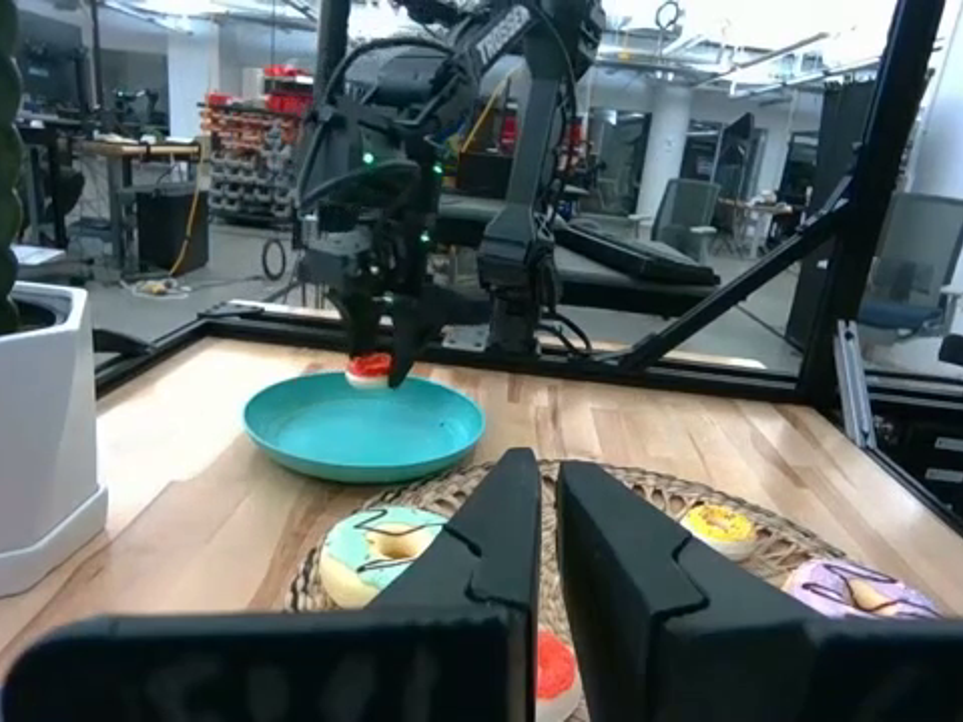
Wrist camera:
1. Please say distance from gripper finger tip until the teal plate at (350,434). Roughly is fine.
36 centimeters
